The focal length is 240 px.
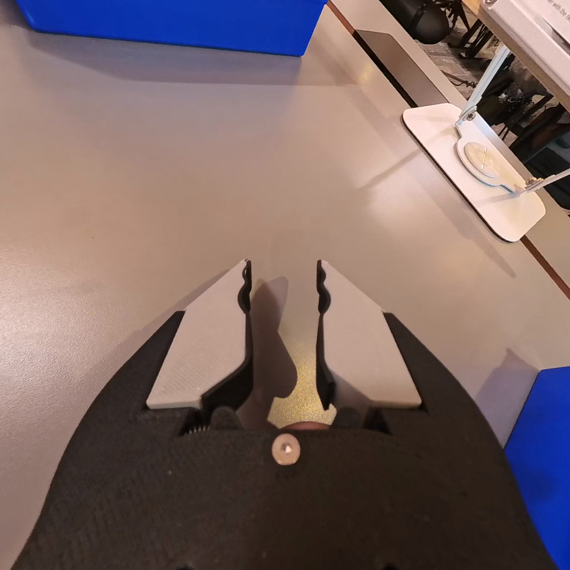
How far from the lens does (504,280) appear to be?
26.6cm

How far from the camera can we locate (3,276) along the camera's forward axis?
0.12 m

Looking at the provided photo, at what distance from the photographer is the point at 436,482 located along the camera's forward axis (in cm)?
4.5

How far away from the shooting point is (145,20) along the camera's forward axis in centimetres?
20.4

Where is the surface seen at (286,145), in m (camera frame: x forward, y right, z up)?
(0.233, 0.001, 0.137)

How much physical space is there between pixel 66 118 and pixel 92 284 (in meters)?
0.13

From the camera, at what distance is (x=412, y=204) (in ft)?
0.86

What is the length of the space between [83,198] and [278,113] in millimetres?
196

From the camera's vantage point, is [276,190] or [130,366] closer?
[130,366]

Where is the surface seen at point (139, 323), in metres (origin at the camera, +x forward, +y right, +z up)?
(0.138, -0.084, -0.022)

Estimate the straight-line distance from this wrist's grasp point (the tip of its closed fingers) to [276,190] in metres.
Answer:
0.09

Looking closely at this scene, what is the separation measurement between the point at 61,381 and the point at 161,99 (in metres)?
0.22

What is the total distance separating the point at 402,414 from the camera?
2.37 inches

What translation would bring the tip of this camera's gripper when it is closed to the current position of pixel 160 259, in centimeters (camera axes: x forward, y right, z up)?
(0.2, -8.0, 0.2)

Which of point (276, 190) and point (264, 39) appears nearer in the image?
point (276, 190)

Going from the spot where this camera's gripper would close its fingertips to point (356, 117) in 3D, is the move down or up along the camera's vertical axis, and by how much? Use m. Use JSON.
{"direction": "up", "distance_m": 0.190}

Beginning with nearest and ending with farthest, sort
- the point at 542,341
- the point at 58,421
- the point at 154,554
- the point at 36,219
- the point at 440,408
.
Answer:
the point at 154,554, the point at 440,408, the point at 58,421, the point at 36,219, the point at 542,341

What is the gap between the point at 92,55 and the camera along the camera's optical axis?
0.20m

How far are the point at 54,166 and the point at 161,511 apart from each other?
206 millimetres

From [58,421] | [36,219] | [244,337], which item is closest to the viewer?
[244,337]

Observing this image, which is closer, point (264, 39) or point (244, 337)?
point (244, 337)

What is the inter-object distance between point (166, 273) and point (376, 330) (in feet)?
0.43

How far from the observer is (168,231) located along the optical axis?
163mm

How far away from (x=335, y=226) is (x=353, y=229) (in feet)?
0.06

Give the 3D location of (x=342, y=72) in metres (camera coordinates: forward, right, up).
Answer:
(0.321, 0.078, 0.286)

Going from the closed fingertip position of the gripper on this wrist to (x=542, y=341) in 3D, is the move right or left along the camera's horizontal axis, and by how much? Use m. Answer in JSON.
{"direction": "right", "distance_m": 0.268}

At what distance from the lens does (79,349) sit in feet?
0.41
